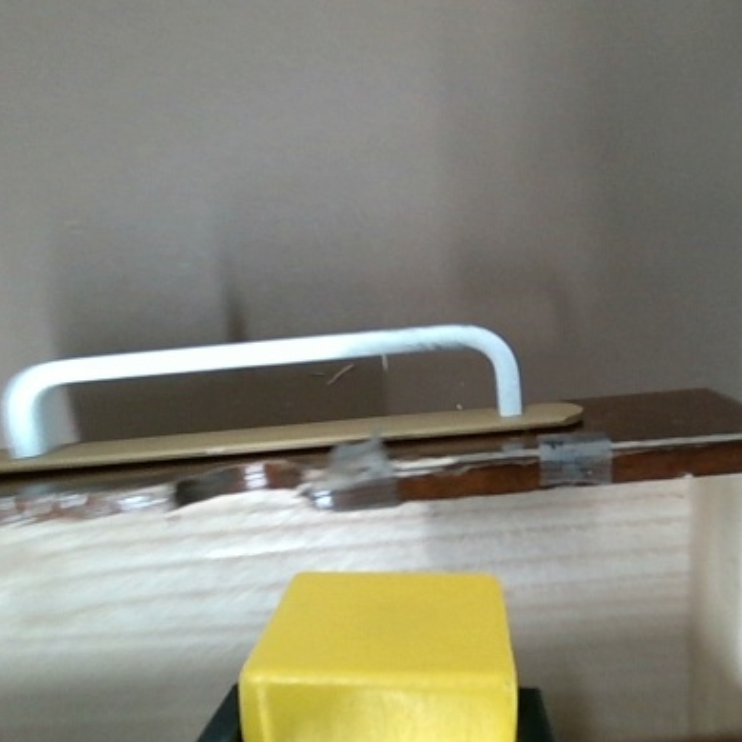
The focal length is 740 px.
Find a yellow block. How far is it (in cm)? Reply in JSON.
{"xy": [377, 680], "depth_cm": 13.2}
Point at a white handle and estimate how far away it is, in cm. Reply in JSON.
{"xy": [29, 436], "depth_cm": 23.9}
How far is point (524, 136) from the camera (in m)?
0.356
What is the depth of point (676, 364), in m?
0.390
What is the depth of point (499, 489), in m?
0.209
